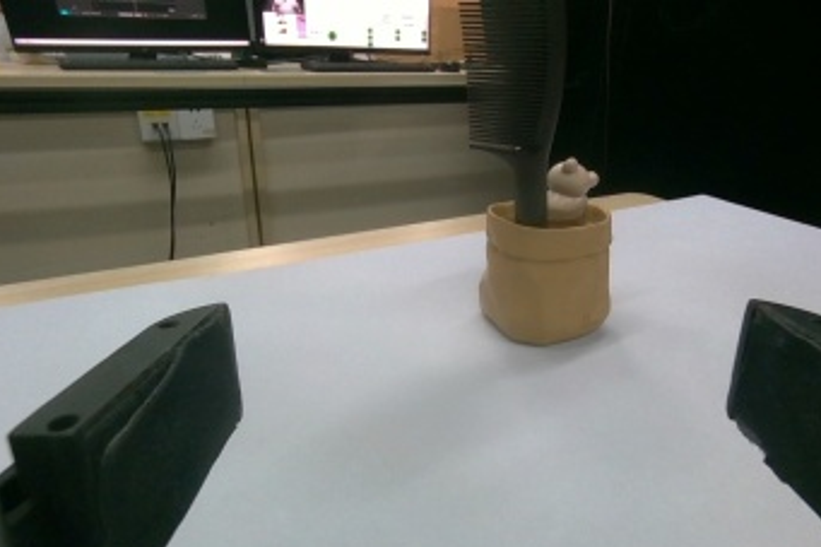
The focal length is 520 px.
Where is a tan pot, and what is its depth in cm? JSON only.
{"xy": [545, 300], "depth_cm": 30.9}
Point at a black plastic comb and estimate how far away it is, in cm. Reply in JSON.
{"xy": [514, 30], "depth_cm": 24.3}
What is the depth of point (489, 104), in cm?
27.1
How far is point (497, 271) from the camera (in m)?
0.320
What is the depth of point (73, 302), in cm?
35.1
